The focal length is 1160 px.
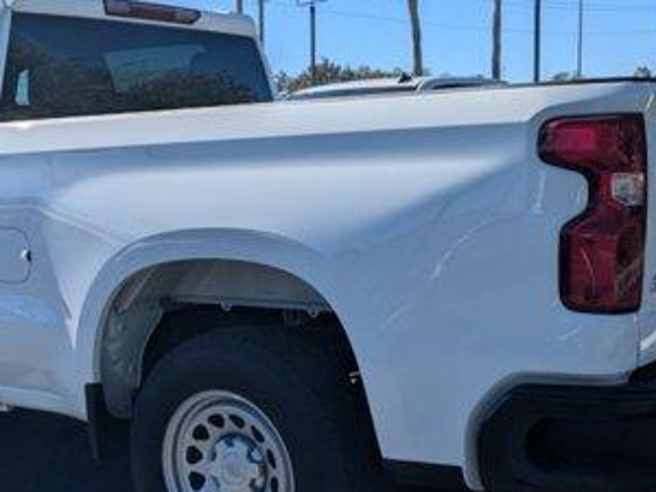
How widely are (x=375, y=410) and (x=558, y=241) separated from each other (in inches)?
28.9

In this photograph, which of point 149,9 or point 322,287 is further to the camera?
point 149,9

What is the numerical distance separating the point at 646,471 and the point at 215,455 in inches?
55.9

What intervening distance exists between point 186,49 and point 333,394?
2.41 meters

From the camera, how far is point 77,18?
4.84m

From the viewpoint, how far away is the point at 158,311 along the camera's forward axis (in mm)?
4104

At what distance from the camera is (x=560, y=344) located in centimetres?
306

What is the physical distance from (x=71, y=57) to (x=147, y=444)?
1.76 m

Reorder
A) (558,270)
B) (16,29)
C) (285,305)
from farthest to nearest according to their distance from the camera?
(16,29), (285,305), (558,270)

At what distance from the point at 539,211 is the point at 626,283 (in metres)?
0.29

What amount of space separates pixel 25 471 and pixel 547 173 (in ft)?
10.5

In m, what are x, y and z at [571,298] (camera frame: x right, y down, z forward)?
(0.62, 0.14, 3.04)

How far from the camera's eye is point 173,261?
3718 millimetres

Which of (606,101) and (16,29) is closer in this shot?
(606,101)

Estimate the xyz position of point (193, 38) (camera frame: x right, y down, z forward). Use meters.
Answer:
(-0.64, -0.98, 5.48)

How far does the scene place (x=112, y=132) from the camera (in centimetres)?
384

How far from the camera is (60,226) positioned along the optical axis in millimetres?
3956

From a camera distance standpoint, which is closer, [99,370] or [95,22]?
[99,370]

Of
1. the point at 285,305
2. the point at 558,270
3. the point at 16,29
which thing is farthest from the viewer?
the point at 16,29

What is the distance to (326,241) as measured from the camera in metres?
3.36

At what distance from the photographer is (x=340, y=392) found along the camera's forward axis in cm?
358

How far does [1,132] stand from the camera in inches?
165

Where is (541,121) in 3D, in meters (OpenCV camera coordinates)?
(0.54, -0.32, 3.04)
